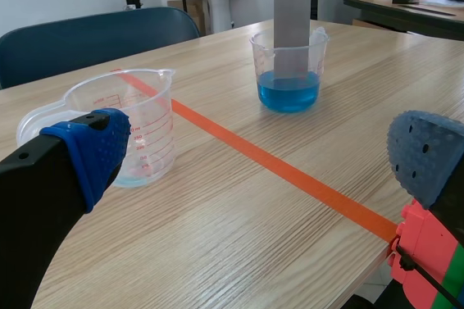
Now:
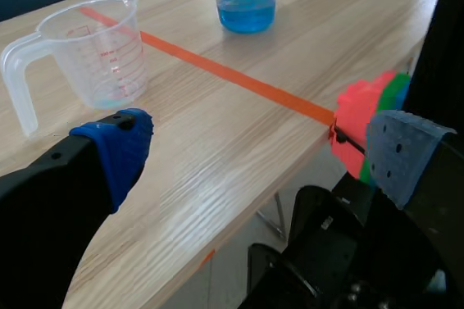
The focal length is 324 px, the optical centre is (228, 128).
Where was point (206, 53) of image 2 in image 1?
[241, 131]
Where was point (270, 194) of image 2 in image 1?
out of view
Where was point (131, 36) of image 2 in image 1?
[162, 112]
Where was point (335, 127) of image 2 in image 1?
[398, 246]
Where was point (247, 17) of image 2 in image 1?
[289, 96]
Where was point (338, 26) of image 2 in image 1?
[388, 113]
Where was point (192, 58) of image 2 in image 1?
[225, 135]
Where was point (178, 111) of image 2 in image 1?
[204, 200]
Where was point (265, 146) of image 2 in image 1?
[307, 261]
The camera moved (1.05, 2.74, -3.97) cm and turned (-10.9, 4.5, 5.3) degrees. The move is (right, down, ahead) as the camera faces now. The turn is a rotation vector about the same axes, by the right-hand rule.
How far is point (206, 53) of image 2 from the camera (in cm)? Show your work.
In image 1: (241, 131)
Lens distortion: small
With the camera's turn undone = (241, 131) rotated by (10.9, -4.5, -5.3) degrees = (213, 69)
Parallax in y = 69 − 53 = 16 px
Pixels from centre = 69 − 128 = -59 px
Depth = (focal length × move down − pixels from centre × move ahead) / parallax = (324 × 2.74 − (-59) × (-3.97)) / 16 = (887.76 − 234.23) / 16 = 653.53 / 16 = 40.8 cm
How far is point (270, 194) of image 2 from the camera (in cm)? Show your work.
In image 1: out of view, so can't triangulate
Depth by eye ≈ 24.2 cm
